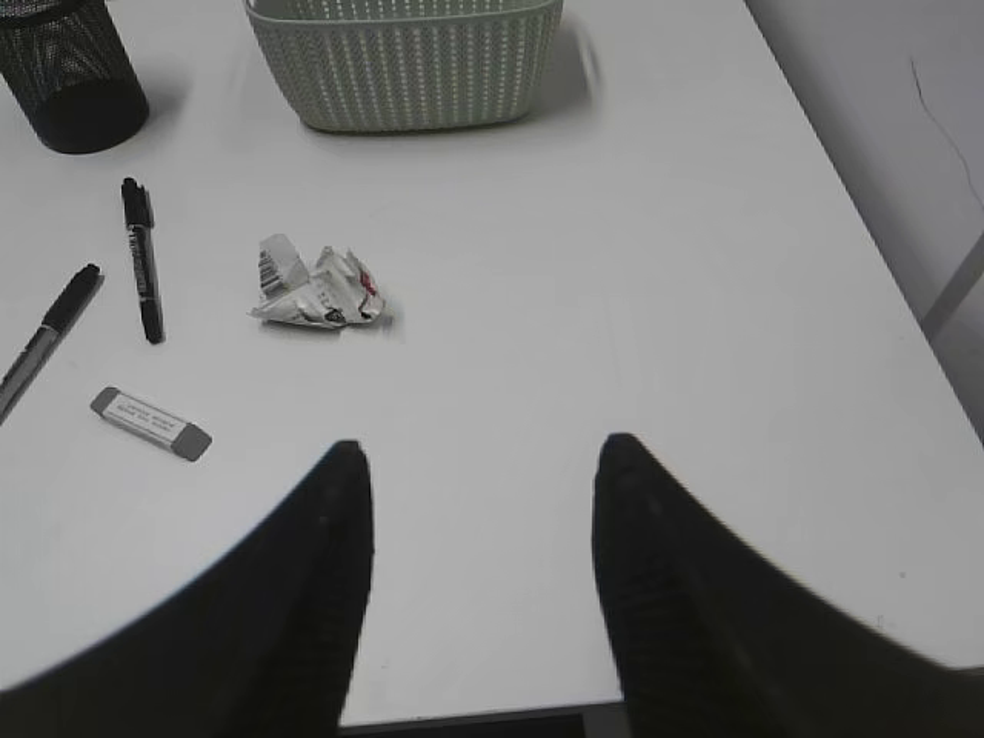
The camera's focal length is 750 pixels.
### How far is the waste paper seen at (319, 289) from the end of the gripper fingers?
A) 0.085 m
B) 0.199 m
C) 0.130 m
D) 0.305 m
D

